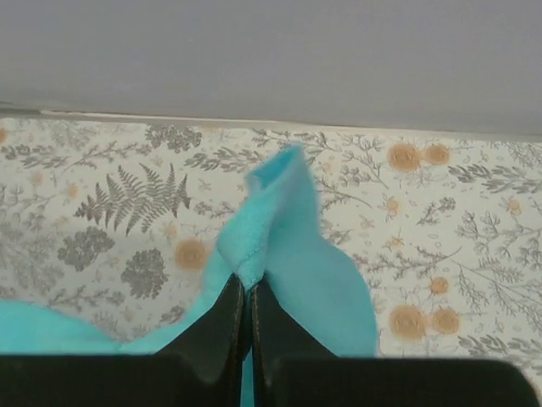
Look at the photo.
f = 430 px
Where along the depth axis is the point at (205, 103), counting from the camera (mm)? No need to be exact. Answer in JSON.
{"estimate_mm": 573}

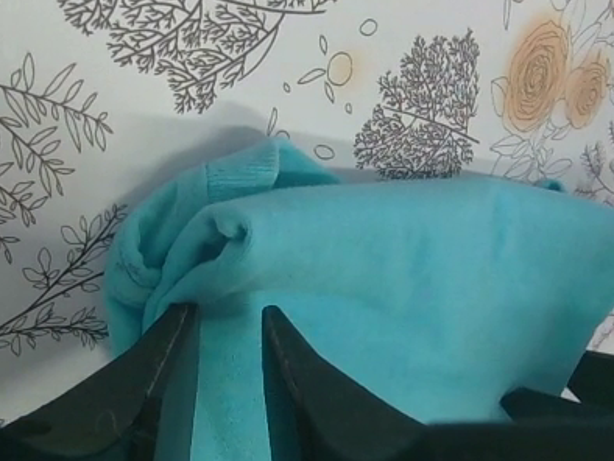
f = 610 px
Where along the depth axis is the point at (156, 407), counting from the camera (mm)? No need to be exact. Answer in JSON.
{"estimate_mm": 81}

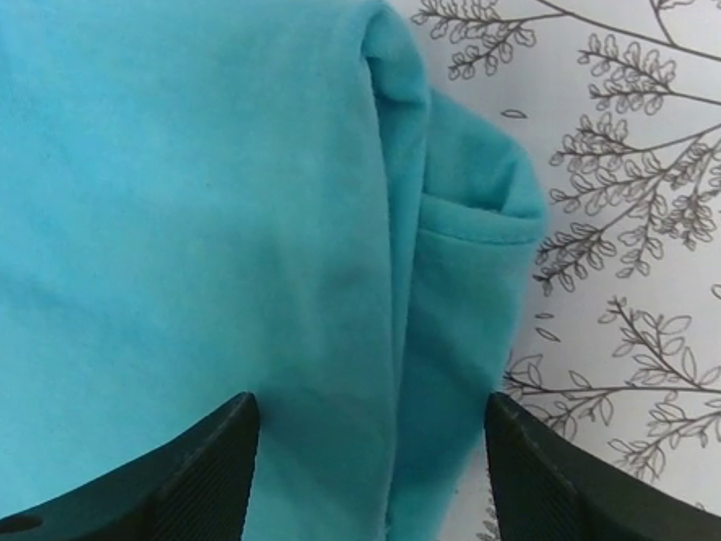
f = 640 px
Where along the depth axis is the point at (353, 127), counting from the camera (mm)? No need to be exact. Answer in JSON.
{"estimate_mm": 112}

